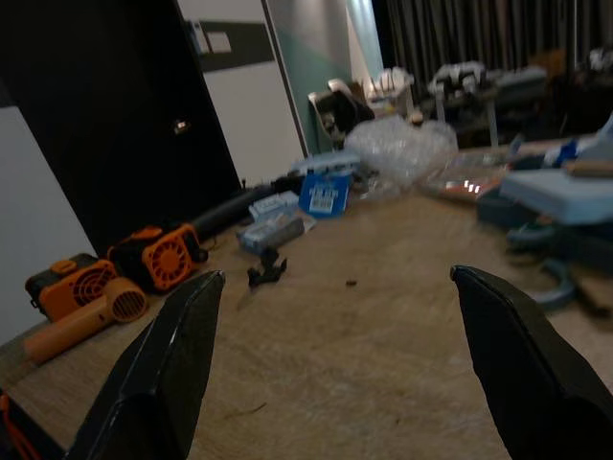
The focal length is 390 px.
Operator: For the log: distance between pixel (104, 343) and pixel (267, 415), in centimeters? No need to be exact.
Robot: 27 centimeters
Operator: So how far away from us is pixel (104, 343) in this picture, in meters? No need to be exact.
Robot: 0.43 meters
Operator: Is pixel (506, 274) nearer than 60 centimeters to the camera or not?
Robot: yes
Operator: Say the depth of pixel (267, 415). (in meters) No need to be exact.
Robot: 0.26 meters
